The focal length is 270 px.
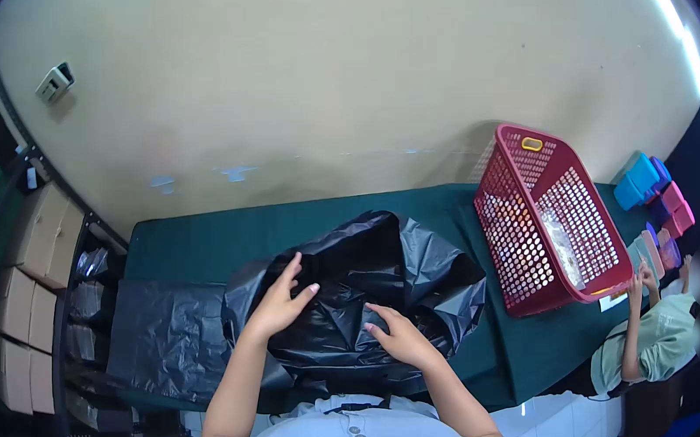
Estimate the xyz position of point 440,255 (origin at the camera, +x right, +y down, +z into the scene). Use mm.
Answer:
(192, 77, 541)

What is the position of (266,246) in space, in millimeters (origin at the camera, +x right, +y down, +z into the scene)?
(-256, 86, 798)

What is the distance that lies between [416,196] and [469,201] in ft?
0.66

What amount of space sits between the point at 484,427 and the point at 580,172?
888mm

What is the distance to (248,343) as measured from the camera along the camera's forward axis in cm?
33.5

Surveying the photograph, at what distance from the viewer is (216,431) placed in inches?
10.87

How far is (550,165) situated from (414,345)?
898 millimetres

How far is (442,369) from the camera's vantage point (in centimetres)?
36.6

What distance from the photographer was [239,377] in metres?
0.32

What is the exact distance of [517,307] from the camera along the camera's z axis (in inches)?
24.81

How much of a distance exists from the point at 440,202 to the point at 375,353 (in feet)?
1.92

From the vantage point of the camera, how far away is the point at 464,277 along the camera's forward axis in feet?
1.72

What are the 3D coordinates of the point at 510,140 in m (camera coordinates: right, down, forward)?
(0.522, -0.261, 0.738)

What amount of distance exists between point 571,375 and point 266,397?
1.10m

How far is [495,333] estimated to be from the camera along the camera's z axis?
26.34 inches

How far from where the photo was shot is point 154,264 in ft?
2.33

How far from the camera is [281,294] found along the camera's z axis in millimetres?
402
